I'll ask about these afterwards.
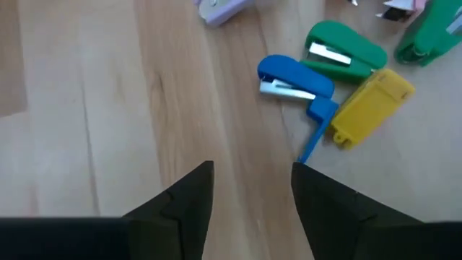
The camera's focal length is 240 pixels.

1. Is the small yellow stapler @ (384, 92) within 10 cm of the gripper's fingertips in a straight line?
Yes
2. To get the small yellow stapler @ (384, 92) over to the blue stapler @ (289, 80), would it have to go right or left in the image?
Left
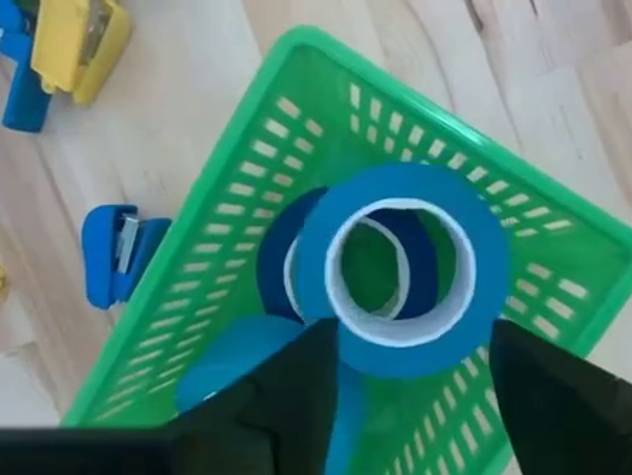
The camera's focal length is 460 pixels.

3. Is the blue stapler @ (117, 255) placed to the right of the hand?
No
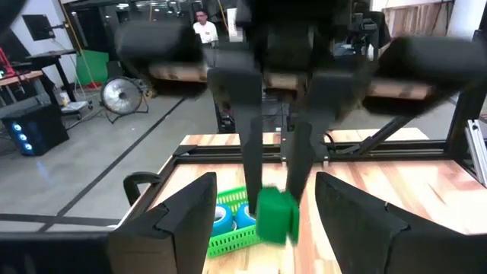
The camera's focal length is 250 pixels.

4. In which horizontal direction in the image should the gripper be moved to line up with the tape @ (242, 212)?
Left
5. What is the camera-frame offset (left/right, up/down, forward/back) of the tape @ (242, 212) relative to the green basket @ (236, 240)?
Right: 1.0 cm / up: 3.7 cm / forward: 3.5 cm
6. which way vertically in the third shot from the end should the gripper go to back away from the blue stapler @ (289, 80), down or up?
Down
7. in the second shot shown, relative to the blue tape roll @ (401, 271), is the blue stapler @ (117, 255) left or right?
Left
